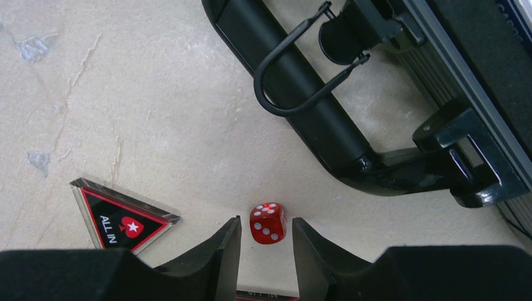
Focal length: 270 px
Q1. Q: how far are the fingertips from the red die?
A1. About 0.2 cm.

